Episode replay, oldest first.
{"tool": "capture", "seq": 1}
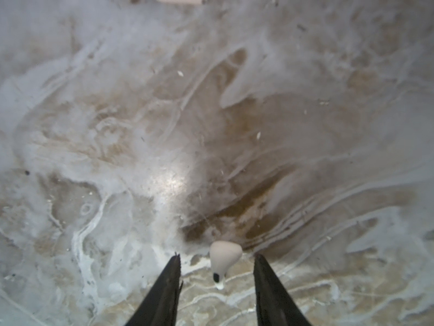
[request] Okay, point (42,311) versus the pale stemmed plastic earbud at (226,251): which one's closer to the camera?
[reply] pale stemmed plastic earbud at (226,251)
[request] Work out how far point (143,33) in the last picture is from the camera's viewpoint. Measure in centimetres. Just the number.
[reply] 7.0
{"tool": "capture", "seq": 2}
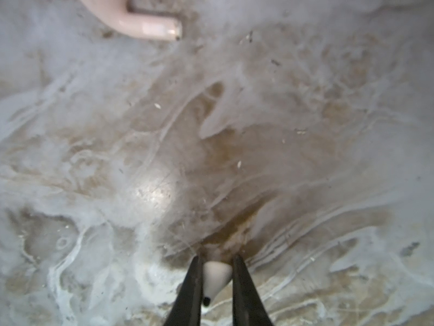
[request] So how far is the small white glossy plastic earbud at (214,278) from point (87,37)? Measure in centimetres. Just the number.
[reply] 11.1
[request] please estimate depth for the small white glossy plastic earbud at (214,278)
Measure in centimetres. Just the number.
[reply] 9.3
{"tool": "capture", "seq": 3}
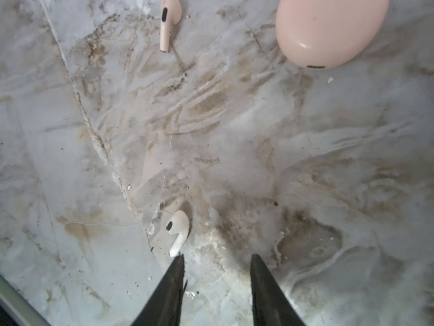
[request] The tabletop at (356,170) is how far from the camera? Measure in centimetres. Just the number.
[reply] 10.0
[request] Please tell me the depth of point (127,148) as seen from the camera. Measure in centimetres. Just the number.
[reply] 14.7
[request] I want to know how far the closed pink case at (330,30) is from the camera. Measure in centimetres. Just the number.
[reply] 8.6
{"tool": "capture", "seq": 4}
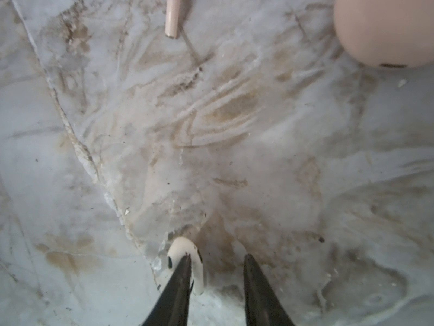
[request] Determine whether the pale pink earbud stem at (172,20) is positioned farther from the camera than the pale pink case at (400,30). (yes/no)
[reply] yes
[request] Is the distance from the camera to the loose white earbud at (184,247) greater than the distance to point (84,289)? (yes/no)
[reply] no
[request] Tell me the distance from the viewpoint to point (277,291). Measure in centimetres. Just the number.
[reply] 9.7
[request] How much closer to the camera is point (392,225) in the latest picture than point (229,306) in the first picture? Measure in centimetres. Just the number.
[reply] 3.4
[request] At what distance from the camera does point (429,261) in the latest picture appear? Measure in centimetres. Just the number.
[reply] 8.0
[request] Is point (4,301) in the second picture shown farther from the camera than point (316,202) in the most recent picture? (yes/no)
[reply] yes
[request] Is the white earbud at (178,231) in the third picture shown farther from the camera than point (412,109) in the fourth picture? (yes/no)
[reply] yes
